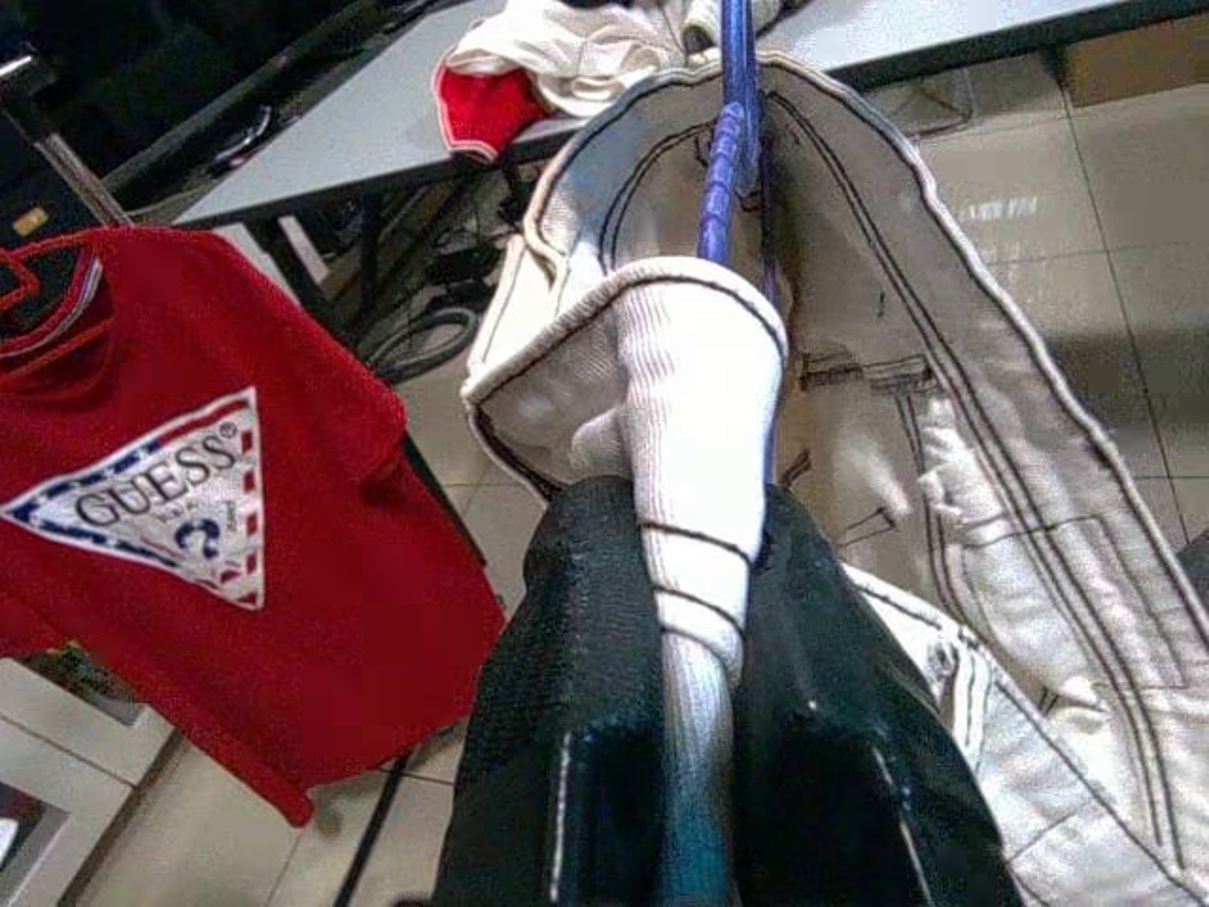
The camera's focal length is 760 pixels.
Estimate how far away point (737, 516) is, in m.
0.07
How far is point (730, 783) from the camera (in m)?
0.06
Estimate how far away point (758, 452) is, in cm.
7.7
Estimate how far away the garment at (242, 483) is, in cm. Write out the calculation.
True size ≈ 38.5 cm
Endpoints: (129, 680), (328, 337)
Apparent size = sqrt((328 - 129)^2 + (680 - 337)^2) = 397 px
Depth = focal length * true size / apparent size = 760 * 38.5 / 397 = 73.7 cm
